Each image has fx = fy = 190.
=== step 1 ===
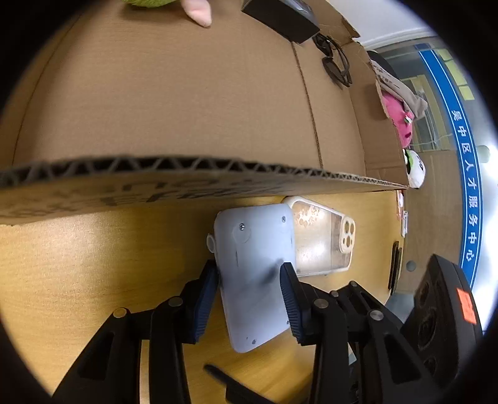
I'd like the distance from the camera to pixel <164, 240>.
about 10.5 cm

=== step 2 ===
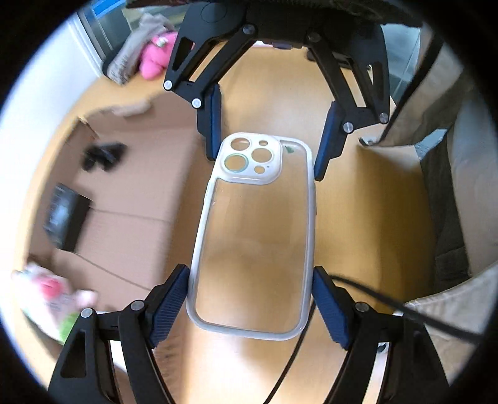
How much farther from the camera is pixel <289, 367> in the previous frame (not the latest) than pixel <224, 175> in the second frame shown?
4.6 cm

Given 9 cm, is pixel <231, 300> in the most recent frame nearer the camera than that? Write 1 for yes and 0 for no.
0

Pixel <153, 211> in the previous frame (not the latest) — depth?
about 10.1 cm

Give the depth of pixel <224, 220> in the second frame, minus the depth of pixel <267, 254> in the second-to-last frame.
9.2 cm

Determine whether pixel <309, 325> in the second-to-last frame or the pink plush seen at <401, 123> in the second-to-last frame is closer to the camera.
pixel <309, 325> in the second-to-last frame

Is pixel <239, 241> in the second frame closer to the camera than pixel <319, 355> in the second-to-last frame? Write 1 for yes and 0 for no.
0

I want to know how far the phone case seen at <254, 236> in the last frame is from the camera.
about 20.5 cm

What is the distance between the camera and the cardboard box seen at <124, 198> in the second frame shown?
about 22.9 cm

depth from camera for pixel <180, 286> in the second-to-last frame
about 11.0 cm

